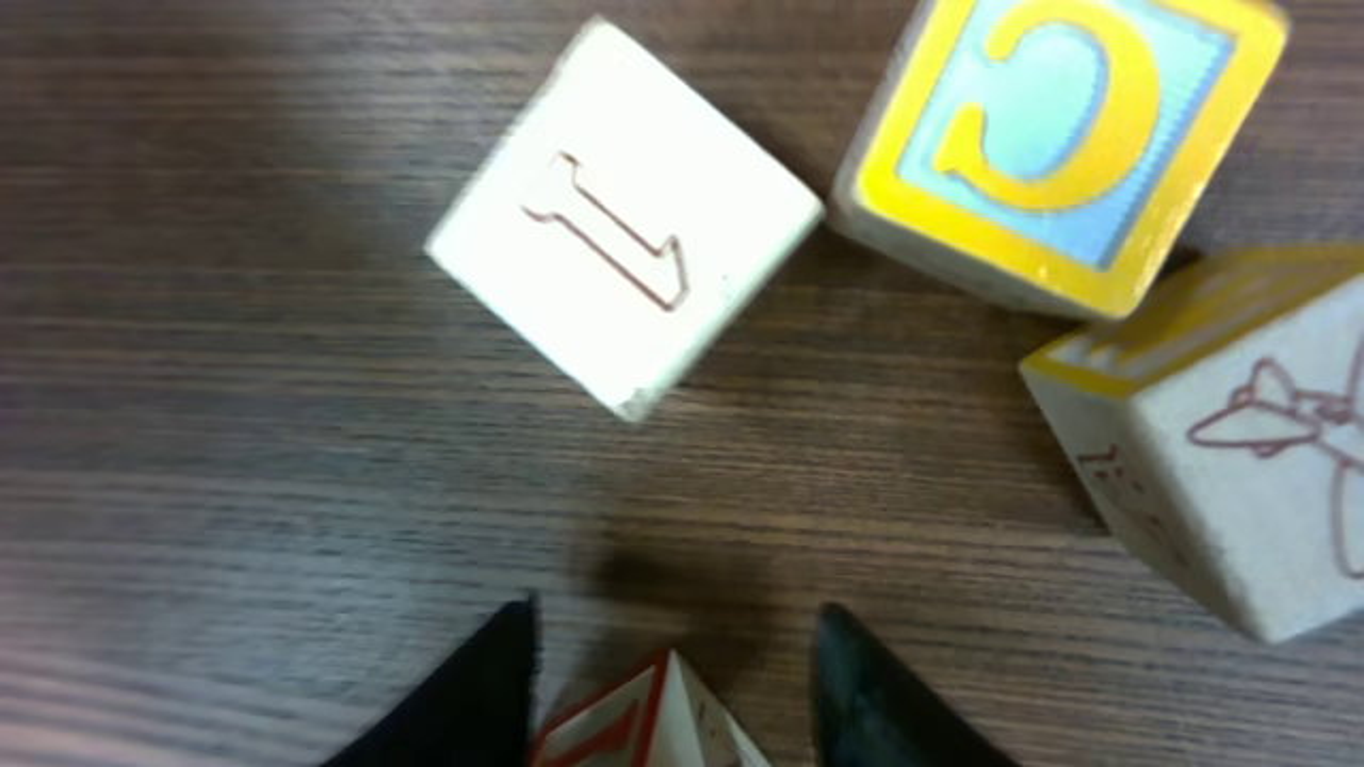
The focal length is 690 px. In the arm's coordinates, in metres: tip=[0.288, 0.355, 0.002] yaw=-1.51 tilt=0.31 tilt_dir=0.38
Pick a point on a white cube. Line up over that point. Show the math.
White cube: at (627, 220)
Where the gripper would land: (682, 598)
Gap right in the image ≈ -0.004 m
Gap up in the image ≈ 0.054 m
Image right, in the arm's axes = (cos(yaw), sin(yaw)) = (cos(-1.51), sin(-1.51)) = (0.061, -0.998)
Image up, in the arm's axes = (-sin(yaw), cos(yaw)) = (0.998, 0.061)
Move = gap right * image right + gap up * image up = -0.004 * (0.061, -0.998) + 0.054 * (0.998, 0.061) = (0.054, 0.007) m
New position = tip + move = (0.288, 0.355) + (0.054, 0.007) = (0.342, 0.362) m
Length of the move = sqrt(0.054^2 + 0.007^2) = 0.054 m
Lined up before the move (within 0.02 m)? 0.054 >= 0.02, so no
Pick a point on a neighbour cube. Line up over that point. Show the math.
Neighbour cube: at (1062, 105)
Where the gripper would land: (682, 598)
Gap right in the image ≈ 0.037 m
Gap up in the image ≈ 0.065 m
Image right, in the arm's axes = (cos(yaw), sin(yaw)) = (cos(-1.51), sin(-1.51)) = (0.061, -0.998)
Image up, in the arm's axes = (-sin(yaw), cos(yaw)) = (0.998, 0.061)
Move = gap right * image right + gap up * image up = 0.037 * (0.061, -0.998) + 0.065 * (0.998, 0.061) = (0.067, -0.033) m
New position = tip + move = (0.288, 0.355) + (0.067, -0.033) = (0.355, 0.322) m
Length of the move = sqrt(0.067^2 + (-0.033)^2) = 0.075 m
Lined up before the move (within 0.02 m)? 0.075 >= 0.02, so no
